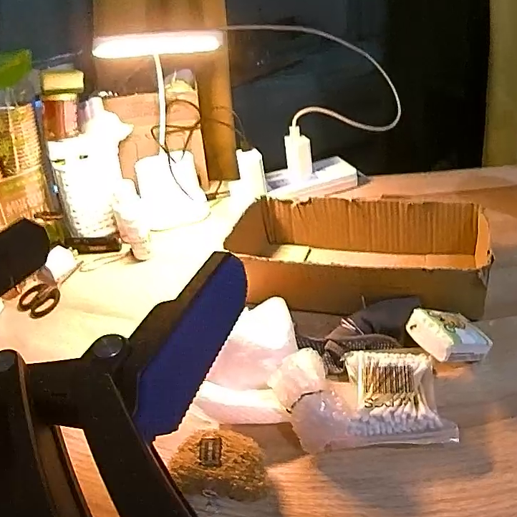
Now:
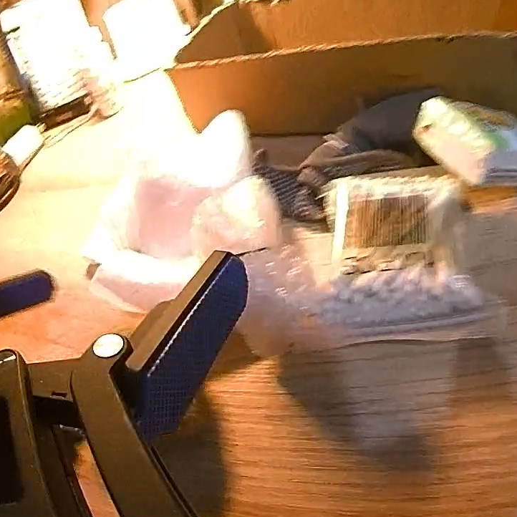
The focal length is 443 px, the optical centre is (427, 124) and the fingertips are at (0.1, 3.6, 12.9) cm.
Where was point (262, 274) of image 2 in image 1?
[322, 405]
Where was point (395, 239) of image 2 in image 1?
[394, 389]
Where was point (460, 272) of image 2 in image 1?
[431, 408]
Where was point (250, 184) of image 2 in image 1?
[308, 354]
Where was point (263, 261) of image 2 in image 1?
[322, 398]
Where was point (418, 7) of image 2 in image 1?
[403, 229]
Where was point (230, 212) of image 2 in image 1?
[301, 369]
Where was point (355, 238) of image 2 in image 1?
[369, 388]
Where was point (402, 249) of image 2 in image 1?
[399, 395]
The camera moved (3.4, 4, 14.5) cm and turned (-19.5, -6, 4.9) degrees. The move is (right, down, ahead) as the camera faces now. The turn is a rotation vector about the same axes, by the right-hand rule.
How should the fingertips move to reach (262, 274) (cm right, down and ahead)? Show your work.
Match in image 1: (322, 405)
Lens distortion: significant, but it mostly cancels in the depth
With the camera's turn undone = (322, 405) rotated by (19.5, 6, -4.9) degrees = (396, 228)
Shift in x = 396 - 262 = 134 px
Pixels from centre = 396 - 427 = -31 px
Depth = (focal length * move right - pixels from centre * move ahead) / shift = (443 * 3.4 - (-31) * 14.5) / 134 = (1506.2 - (-449.5)) / 134 = 1955.7 / 134 = 14.6 cm
Right of the camera ≈ -6.0 cm
Down from the camera ≈ 5.4 cm
Offset = (right, down, depth) - fingertips = (-6.0, 5.4, 14.6) - (0.1, 3.6, 12.9) = (-6.1, 1.8, 1.7) cm
Between the fingers? no
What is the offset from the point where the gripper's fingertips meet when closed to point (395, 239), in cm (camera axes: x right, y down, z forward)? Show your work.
Match in image 1: (394, 389)
Lens distortion: significant, but it mostly cancels in the depth
With the camera's turn undone = (394, 389) rotated by (19.5, 6, -4.9) degrees = (456, 213)
Shift in x = 456 - 395 = 61 px
Pixels from centre = 456 - 427 = 29 px
Depth = (focal length * move right - pixels from centre * move ahead) / shift = (443 * 3.4 - 29 * 14.5) / 61 = (1506.2 - 420.5) / 61 = 1085.7 / 61 = 17.8 cm
Right of the camera ≈ -1.3 cm
Down from the camera ≈ 4.8 cm
Offset = (right, down, depth) - fingertips = (-1.3, 4.8, 17.8) - (0.1, 3.6, 12.9) = (-1.4, 1.2, 4.9) cm
Between the fingers? no
